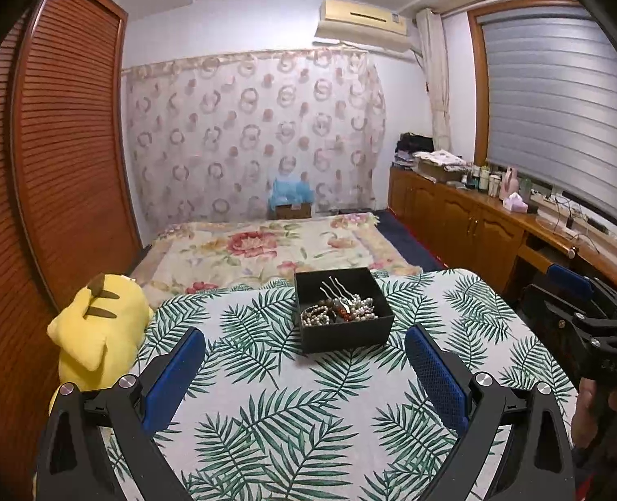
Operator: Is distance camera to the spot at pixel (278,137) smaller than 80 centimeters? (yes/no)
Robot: No
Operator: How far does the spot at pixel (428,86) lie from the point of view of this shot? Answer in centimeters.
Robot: 176.9
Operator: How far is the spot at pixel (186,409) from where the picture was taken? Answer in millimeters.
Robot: 237
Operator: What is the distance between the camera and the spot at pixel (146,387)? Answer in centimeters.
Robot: 6.2
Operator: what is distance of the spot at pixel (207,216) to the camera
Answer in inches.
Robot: 83.3
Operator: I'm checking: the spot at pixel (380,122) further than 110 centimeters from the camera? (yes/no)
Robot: Yes
